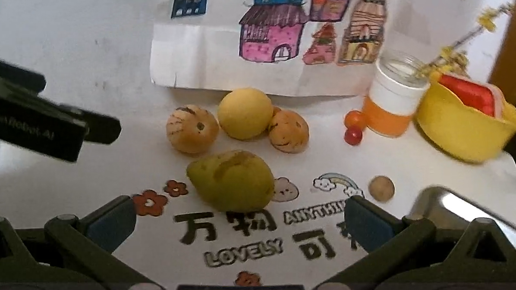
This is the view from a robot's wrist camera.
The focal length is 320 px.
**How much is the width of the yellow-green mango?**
I'd estimate 66 millimetres.

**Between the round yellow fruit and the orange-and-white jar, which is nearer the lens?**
It looks like the round yellow fruit is nearer.

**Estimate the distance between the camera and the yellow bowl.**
I'd estimate 382 millimetres.

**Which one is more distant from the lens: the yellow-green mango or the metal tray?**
Probably the metal tray.

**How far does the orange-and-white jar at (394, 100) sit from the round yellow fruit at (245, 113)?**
It comes to 215 millimetres.

